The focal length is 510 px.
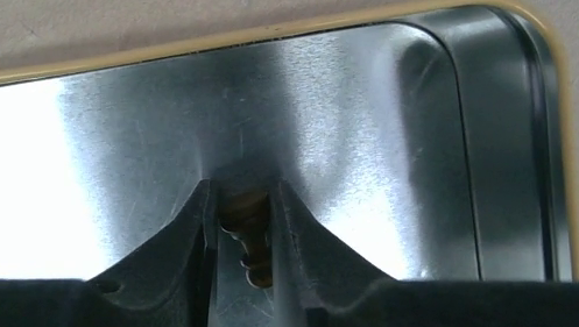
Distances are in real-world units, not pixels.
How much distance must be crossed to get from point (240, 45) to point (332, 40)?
0.090 feet

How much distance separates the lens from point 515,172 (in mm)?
152

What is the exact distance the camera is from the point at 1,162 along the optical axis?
0.477 ft

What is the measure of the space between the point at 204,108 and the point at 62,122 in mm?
43

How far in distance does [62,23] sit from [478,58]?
122 millimetres

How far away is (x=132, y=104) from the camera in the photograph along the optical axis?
0.484 ft

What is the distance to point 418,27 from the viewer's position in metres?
0.152

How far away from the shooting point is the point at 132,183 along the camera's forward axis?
0.497ft

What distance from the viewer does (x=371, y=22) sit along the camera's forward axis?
0.151m

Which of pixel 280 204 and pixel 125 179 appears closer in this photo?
pixel 280 204

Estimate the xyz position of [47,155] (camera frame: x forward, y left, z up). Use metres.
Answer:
(0.147, 0.073, 0.002)

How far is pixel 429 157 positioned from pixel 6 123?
0.128 m

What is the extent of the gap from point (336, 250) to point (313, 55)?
0.246 feet

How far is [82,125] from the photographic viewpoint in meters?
0.147

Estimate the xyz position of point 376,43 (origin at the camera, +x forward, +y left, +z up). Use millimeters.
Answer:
(152, -26, 36)

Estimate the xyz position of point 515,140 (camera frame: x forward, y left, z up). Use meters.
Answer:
(0.148, -0.064, 0.007)

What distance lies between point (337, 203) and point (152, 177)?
0.057 m

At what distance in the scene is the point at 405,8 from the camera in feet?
0.483

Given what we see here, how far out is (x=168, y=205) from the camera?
0.505 feet

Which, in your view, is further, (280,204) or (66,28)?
(66,28)

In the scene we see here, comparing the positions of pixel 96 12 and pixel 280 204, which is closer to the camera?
pixel 280 204
